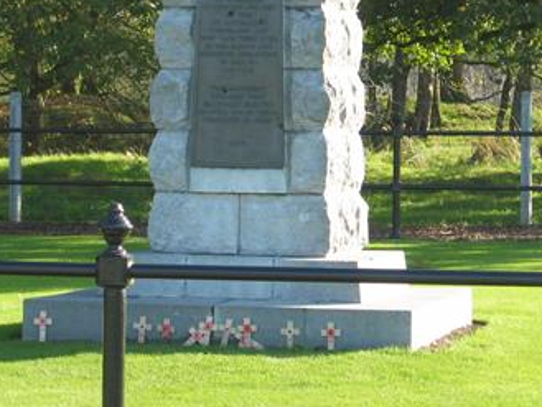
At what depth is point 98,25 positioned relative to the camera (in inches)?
1060

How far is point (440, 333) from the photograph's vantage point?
482 inches

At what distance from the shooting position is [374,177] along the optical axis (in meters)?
25.9

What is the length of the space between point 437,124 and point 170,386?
23.8m

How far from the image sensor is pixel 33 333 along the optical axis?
39.5 feet

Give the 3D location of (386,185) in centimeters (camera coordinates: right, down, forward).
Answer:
(142, -22, 2219)

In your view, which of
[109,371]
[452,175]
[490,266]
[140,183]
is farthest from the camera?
[452,175]

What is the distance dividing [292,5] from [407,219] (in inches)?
462

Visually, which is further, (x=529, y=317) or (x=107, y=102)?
(x=107, y=102)

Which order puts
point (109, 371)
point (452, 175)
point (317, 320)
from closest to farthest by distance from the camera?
1. point (109, 371)
2. point (317, 320)
3. point (452, 175)

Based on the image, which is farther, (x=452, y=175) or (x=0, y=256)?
(x=452, y=175)

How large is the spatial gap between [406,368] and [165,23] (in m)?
3.40

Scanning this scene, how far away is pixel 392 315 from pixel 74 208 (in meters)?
13.7

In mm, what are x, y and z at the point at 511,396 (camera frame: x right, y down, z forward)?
(1293, 1035, 9751)

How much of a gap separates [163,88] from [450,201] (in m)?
12.7

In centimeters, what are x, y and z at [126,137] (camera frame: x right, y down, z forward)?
(-244, -111, 3014)

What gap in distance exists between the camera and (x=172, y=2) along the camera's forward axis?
12.7 metres

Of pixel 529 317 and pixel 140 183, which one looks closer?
pixel 529 317

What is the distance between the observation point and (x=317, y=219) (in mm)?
12543

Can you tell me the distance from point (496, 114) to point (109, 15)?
1068 centimetres

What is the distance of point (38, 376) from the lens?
1032 centimetres

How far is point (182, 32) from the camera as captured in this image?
12.7 metres

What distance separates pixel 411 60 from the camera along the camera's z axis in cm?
2683
